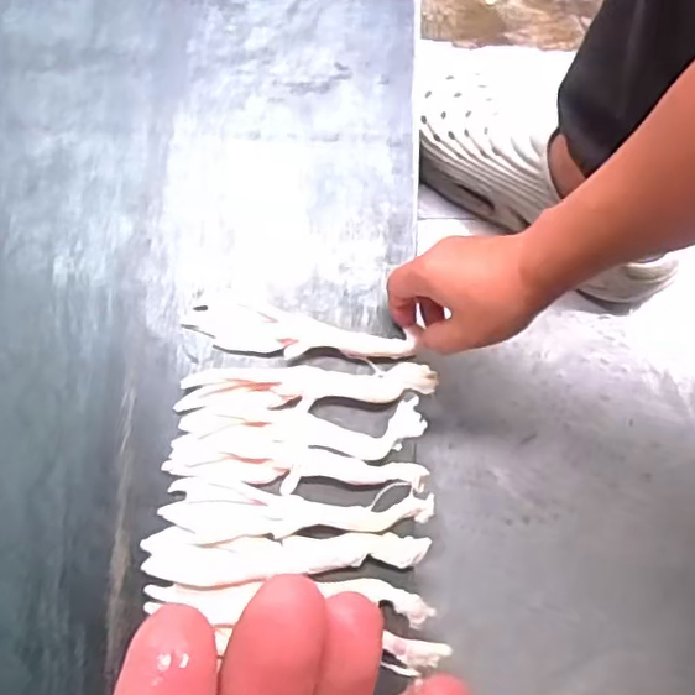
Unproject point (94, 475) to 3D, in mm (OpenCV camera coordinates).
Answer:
(-183, 93, 522)

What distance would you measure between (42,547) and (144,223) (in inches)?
10.16

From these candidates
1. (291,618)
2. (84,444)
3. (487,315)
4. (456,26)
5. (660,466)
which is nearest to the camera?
(291,618)

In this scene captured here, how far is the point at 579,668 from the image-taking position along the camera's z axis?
0.555m

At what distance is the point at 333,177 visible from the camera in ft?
1.934

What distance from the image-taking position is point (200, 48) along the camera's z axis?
62.2 cm

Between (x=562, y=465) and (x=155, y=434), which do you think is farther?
(x=562, y=465)

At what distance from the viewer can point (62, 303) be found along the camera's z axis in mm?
561

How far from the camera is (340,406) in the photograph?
1.744 ft

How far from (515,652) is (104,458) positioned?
343 millimetres

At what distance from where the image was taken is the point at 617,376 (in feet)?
2.025

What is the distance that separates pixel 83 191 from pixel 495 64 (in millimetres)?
378

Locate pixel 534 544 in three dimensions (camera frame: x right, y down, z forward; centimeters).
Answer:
(15.0, 15.8, 57.8)

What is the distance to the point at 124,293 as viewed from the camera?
1.852ft

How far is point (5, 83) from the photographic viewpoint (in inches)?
24.04

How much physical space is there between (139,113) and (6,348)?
0.720ft

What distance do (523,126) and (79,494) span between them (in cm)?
44.0

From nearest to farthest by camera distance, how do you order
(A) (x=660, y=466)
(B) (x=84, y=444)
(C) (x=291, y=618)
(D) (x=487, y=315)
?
(C) (x=291, y=618) → (D) (x=487, y=315) → (B) (x=84, y=444) → (A) (x=660, y=466)

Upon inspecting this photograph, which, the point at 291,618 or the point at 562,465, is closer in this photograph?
the point at 291,618

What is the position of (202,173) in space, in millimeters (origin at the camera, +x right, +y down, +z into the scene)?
(-119, -142, 591)

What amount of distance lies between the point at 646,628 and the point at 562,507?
0.111 m

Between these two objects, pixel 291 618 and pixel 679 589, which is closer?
pixel 291 618

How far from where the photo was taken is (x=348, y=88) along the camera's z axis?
24.16 inches
